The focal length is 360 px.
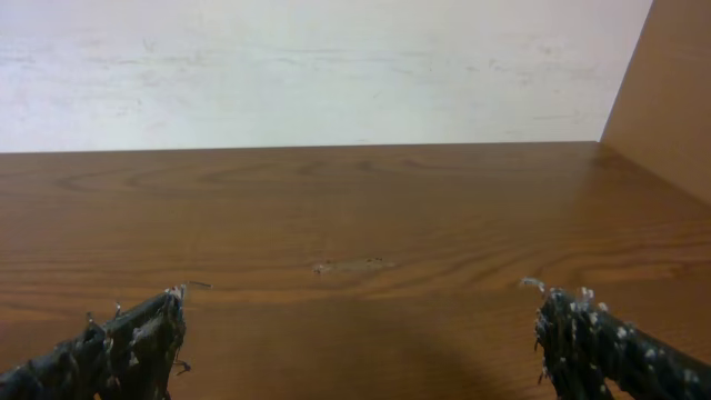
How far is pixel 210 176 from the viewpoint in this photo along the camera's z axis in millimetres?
527

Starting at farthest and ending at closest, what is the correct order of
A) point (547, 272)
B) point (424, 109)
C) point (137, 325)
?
point (424, 109), point (547, 272), point (137, 325)

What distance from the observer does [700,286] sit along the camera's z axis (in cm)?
35.7

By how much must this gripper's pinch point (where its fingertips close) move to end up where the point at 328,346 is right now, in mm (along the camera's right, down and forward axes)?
(-19, 82, 191)

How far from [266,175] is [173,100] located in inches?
7.72

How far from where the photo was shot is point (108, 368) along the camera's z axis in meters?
0.065

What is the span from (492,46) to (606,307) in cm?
43.0

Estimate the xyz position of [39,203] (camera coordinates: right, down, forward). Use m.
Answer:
(-0.396, 0.007, 0.452)

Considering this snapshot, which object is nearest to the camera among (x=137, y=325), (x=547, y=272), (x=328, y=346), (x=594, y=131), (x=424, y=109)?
(x=137, y=325)

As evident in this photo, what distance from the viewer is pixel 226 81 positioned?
0.559m

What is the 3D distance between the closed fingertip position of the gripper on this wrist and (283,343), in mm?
214

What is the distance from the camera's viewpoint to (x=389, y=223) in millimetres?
434

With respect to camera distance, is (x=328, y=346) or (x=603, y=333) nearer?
(x=603, y=333)

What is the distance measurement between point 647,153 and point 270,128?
625 mm

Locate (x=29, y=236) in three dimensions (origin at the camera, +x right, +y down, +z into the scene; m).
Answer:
(-0.359, 0.042, 0.397)

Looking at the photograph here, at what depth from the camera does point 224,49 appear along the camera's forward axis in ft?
1.757

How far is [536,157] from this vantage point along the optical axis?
62.0 centimetres

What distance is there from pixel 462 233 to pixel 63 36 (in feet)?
1.989

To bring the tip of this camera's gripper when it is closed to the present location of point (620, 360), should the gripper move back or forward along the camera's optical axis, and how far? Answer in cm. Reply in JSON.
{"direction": "back", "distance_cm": 2.3}

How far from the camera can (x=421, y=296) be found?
334 mm

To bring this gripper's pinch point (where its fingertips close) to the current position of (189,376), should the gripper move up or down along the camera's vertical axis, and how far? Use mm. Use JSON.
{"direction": "down", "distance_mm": 95}

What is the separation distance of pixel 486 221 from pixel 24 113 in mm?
697

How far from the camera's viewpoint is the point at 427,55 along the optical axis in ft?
1.889

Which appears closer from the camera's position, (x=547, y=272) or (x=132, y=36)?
(x=547, y=272)

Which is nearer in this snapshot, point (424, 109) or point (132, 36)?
point (132, 36)

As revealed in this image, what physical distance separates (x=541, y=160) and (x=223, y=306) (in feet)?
1.789

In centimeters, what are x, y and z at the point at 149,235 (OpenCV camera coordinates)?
(-22.8, 4.1, 40.4)
